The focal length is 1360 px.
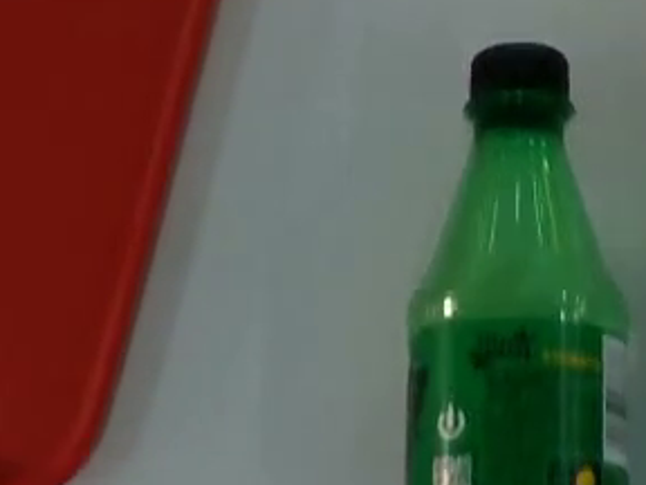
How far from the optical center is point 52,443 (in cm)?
41.3

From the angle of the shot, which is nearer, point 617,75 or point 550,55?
point 550,55

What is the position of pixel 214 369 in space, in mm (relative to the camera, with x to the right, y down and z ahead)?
(-33, 39, 419)

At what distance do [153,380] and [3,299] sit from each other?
0.174 ft

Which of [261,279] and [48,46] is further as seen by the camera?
[48,46]

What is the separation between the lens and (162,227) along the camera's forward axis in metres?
0.436

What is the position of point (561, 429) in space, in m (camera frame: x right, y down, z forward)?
(0.060, 0.047, 0.340)

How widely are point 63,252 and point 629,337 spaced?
176 mm

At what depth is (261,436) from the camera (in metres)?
0.411

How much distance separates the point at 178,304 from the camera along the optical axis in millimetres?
428

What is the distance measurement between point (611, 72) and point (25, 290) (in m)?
0.194

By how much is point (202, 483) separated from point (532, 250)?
12.5 cm

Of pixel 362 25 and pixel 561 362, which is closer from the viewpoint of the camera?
pixel 561 362

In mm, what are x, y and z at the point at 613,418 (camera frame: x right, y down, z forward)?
(76, 46, 349)

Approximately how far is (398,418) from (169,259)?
0.289 feet

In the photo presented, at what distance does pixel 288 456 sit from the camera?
1.337 ft

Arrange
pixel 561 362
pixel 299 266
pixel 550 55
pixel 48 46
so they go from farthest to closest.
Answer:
pixel 48 46 → pixel 299 266 → pixel 550 55 → pixel 561 362

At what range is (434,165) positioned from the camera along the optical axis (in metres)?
0.430

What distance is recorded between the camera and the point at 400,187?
1.407ft

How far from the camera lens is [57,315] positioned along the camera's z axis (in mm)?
429

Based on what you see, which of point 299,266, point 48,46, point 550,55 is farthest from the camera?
point 48,46

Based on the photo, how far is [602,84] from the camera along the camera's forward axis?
16.91 inches

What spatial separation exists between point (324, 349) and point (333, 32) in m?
0.104
